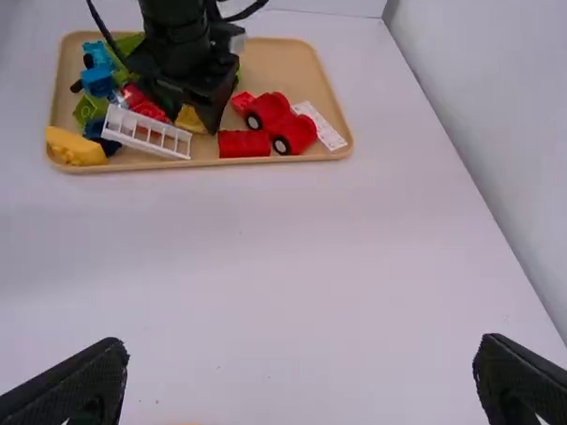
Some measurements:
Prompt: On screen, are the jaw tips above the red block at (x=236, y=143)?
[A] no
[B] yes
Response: A

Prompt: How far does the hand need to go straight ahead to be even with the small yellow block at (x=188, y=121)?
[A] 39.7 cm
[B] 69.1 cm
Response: A

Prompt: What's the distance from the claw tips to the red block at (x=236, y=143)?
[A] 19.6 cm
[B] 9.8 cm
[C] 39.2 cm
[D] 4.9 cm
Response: C

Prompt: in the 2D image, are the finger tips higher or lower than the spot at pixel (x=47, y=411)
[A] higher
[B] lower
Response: A

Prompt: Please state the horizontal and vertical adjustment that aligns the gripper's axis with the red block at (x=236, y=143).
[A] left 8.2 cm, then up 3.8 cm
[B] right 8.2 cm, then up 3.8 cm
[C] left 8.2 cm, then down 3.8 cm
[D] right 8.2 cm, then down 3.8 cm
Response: C

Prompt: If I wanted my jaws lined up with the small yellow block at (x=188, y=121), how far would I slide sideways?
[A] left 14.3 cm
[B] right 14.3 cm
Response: A

